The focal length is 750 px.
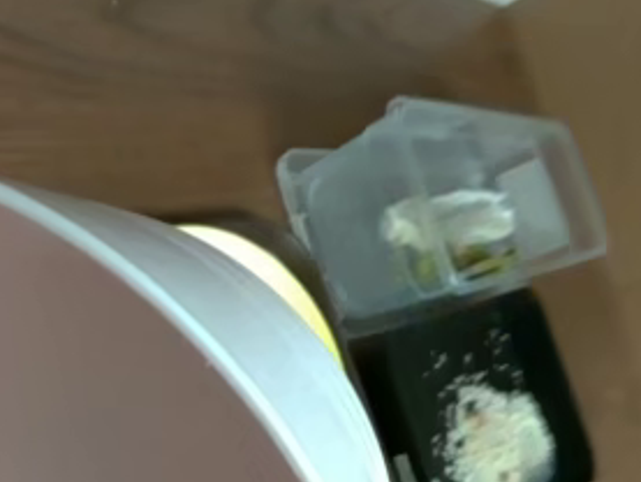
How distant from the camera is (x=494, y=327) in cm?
68.9

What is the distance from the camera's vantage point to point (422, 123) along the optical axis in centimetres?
51.7

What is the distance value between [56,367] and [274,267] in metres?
0.358

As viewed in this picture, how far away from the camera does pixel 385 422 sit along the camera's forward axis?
0.490 metres

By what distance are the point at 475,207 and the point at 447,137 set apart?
112 mm

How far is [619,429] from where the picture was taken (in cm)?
84.4

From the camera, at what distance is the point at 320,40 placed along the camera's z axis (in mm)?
642

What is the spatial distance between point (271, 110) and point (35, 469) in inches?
18.26

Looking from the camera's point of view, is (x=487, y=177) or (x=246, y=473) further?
(x=487, y=177)

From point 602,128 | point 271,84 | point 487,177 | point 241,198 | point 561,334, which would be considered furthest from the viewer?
point 602,128

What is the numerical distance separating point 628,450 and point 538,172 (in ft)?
1.195

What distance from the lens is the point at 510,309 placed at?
27.66 inches

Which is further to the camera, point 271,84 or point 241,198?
point 271,84

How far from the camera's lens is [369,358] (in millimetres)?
508

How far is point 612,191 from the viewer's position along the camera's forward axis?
965mm

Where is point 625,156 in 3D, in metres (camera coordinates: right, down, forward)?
(0.395, -0.109, 0.952)

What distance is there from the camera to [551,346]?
68.3cm

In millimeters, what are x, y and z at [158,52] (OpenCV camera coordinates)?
(-100, -117, 494)

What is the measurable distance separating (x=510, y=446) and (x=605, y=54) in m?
0.564

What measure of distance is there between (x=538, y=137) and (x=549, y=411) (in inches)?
10.27

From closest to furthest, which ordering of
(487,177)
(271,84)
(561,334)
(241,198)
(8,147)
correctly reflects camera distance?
(8,147) → (241,198) → (271,84) → (487,177) → (561,334)

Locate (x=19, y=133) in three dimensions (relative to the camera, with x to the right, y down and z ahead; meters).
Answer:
(-0.150, -0.053, 0.398)
